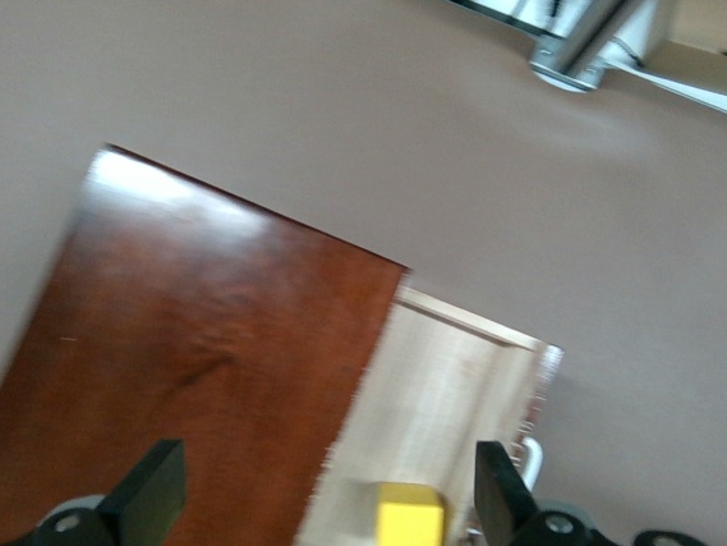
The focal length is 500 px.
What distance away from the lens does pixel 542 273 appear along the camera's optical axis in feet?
1.921

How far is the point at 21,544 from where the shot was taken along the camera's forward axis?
4.07 inches

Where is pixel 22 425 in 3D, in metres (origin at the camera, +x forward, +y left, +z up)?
(0.368, 0.258, -0.115)

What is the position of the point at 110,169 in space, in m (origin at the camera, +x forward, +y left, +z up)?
(0.383, 0.197, 0.081)

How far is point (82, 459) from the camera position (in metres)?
0.365

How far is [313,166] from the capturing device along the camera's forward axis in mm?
598

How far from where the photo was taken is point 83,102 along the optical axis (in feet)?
1.998

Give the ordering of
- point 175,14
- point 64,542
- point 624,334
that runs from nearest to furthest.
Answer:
point 64,542 → point 624,334 → point 175,14

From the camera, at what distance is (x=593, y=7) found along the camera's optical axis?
0.465 meters

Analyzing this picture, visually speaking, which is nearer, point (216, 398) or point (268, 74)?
point (216, 398)

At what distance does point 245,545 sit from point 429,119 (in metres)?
0.486

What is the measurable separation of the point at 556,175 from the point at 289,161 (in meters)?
0.321

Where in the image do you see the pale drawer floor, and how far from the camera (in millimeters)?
(446, 390), 452 millimeters

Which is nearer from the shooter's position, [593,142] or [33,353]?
[33,353]

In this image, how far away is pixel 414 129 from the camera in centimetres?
60.1

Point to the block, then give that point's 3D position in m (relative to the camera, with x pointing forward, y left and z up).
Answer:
(408, 524), at (0.394, -0.036, -0.202)

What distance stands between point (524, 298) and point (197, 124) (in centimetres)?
44.6

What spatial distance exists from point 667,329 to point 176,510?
600mm

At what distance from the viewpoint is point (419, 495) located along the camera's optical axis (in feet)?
1.371
